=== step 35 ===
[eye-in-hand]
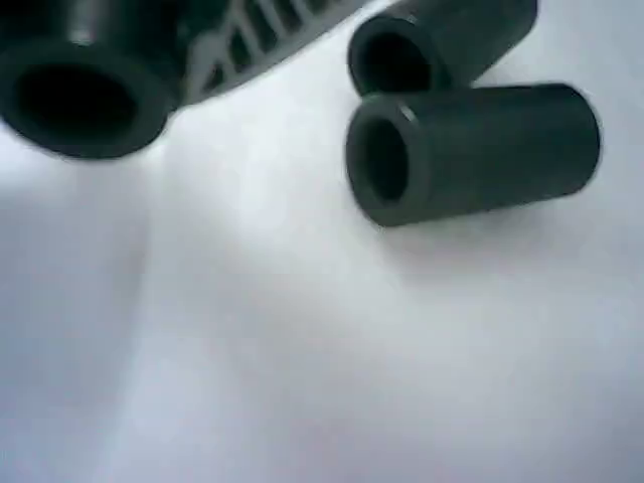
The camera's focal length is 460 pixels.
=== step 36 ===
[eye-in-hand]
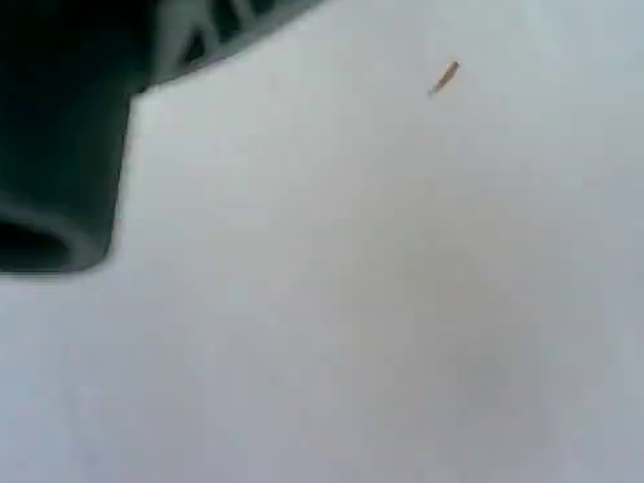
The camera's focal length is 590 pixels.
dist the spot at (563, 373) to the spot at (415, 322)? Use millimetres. 48 mm
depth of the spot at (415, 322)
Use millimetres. 192 mm
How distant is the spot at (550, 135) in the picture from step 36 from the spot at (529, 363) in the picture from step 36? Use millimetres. 71 mm
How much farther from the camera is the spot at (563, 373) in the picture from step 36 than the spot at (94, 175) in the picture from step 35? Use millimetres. 35 mm
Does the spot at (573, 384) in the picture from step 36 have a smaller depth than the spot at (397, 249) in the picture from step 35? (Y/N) N
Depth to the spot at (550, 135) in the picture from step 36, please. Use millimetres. 174 mm
